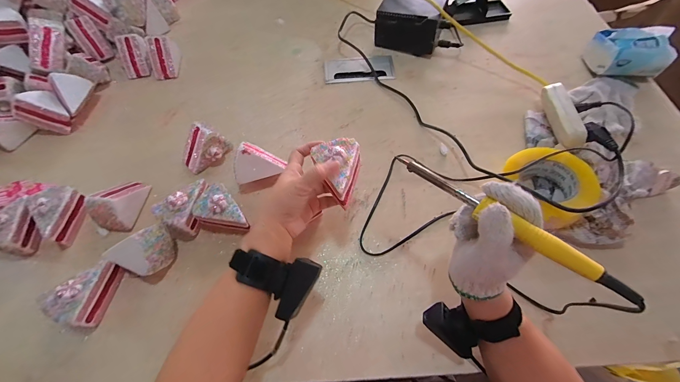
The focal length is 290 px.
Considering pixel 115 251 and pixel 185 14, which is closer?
pixel 115 251

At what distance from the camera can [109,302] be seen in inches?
16.95

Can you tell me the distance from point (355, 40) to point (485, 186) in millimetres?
575

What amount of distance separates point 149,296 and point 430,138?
21.76 inches

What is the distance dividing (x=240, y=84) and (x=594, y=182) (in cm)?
68.1

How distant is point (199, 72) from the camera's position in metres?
0.672

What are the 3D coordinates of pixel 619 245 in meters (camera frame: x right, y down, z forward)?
(0.446, 0.088, 0.459)

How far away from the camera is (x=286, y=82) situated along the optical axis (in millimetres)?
647

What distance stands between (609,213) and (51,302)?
82.4cm

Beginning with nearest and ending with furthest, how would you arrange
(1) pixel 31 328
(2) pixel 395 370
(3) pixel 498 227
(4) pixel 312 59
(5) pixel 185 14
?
(3) pixel 498 227
(2) pixel 395 370
(1) pixel 31 328
(4) pixel 312 59
(5) pixel 185 14

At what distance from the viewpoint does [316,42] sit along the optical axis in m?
0.706

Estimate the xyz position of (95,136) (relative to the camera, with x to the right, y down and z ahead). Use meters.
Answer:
(-0.504, -0.112, 0.594)

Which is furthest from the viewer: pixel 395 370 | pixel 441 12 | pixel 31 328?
pixel 441 12

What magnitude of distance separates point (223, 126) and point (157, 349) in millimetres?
401

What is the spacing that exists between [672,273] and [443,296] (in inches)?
14.00

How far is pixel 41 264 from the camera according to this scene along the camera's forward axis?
0.470 meters

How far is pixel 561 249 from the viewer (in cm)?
25.5

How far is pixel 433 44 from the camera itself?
0.647 metres

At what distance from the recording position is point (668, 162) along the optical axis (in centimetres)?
54.4

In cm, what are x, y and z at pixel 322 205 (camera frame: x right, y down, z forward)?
(-2.4, 2.1, 41.0)

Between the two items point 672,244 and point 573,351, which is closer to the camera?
point 573,351

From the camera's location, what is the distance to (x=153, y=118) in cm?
61.2

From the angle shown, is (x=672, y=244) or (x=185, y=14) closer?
(x=672, y=244)
